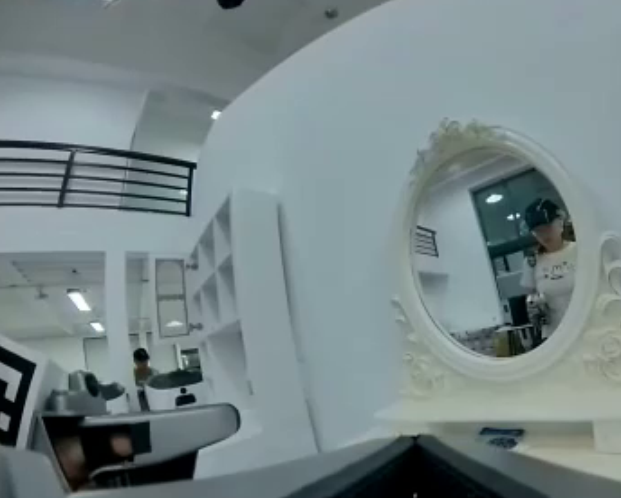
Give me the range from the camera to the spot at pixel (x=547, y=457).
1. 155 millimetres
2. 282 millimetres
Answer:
2.
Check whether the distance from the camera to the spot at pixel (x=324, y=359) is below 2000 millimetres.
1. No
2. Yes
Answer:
2.
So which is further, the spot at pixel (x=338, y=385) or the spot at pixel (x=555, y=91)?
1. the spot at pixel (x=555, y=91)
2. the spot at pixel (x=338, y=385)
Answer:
2.
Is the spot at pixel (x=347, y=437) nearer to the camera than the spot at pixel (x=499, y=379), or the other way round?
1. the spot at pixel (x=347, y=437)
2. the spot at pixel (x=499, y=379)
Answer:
2.
